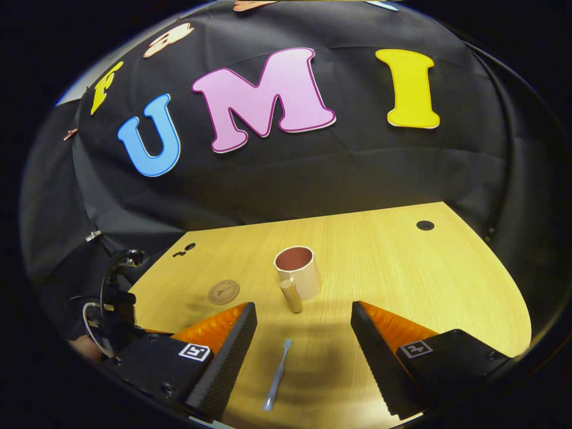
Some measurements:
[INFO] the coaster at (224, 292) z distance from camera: 409 millimetres
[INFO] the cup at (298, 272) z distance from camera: 295 millimetres
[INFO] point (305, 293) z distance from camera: 318 millimetres
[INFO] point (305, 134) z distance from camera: 471 millimetres
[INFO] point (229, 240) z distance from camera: 660 millimetres
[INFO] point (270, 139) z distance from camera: 492 millimetres
